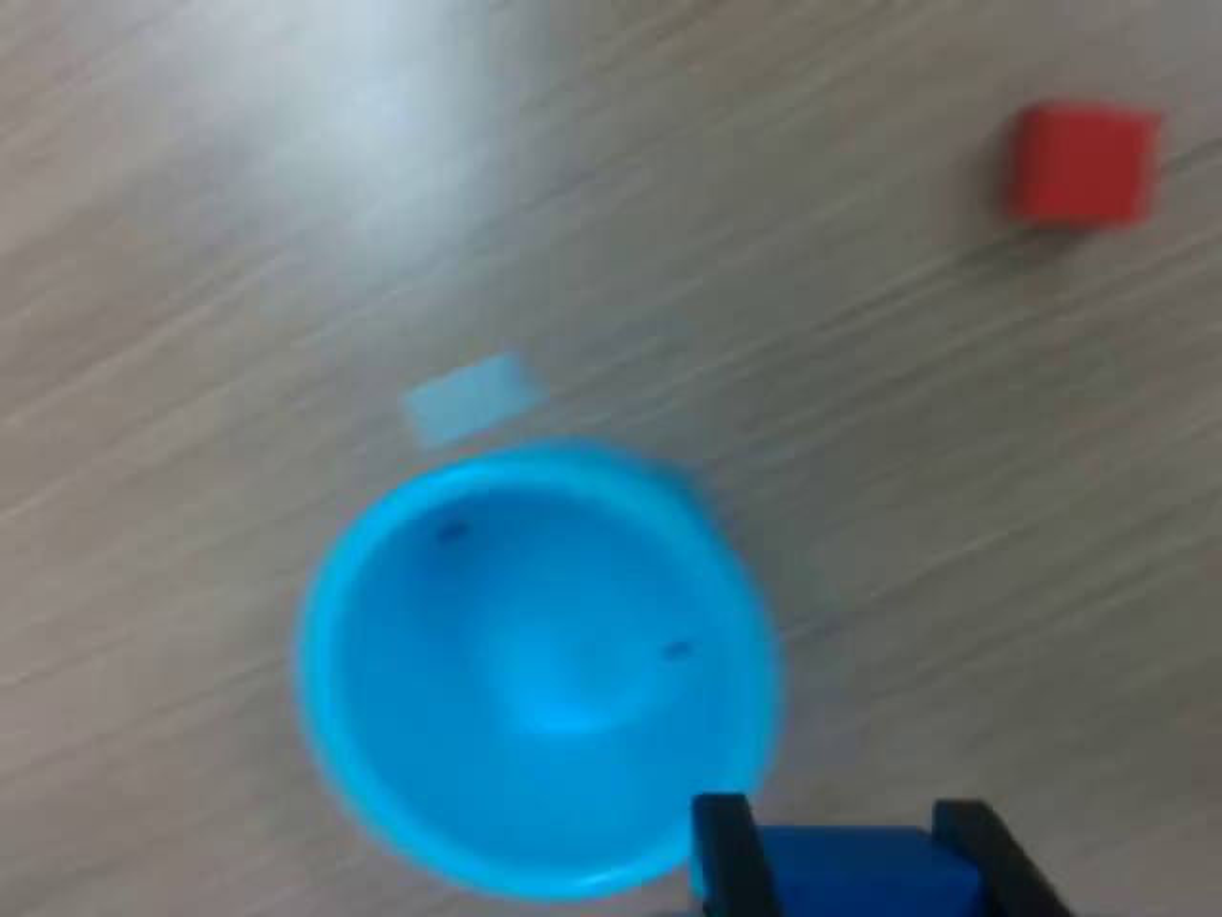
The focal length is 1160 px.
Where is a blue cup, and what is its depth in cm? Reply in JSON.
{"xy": [537, 650], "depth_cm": 31.8}
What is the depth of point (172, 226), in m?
0.31
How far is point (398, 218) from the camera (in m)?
0.30
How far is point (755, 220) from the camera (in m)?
0.30
